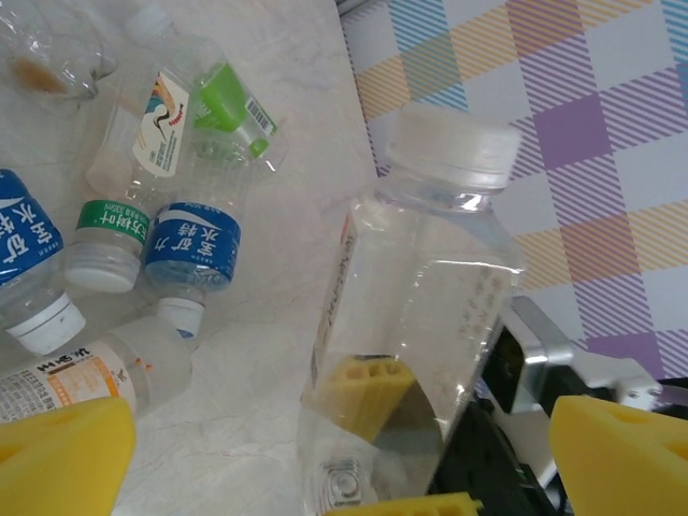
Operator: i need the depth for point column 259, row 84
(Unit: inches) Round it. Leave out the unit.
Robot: 19
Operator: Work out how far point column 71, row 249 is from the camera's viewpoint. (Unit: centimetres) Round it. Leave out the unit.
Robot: 24
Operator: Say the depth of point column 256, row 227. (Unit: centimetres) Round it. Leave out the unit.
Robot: 43
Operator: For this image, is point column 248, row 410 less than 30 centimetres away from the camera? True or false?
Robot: False.
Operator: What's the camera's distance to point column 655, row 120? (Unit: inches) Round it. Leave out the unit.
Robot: 22
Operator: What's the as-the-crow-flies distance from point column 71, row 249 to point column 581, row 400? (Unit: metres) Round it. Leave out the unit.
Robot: 0.26
